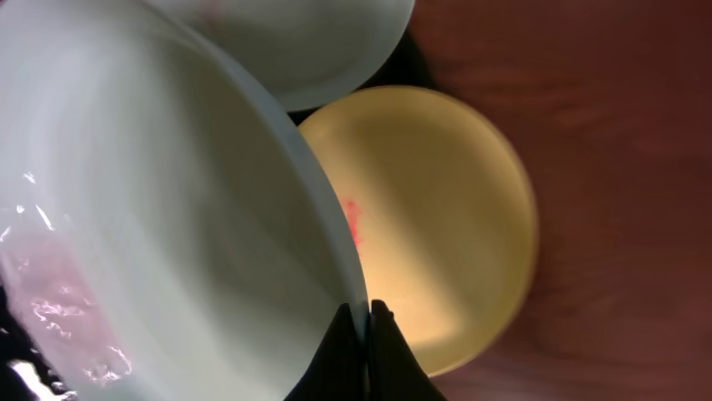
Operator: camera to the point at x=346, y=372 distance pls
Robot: around 6 centimeters
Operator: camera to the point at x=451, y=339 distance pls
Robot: around 27 centimeters
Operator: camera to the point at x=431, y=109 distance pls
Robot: around 26 centimeters
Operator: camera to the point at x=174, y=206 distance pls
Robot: around 11 centimeters
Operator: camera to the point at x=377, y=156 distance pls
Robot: around 26 centimeters
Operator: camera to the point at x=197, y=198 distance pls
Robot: around 11 centimeters
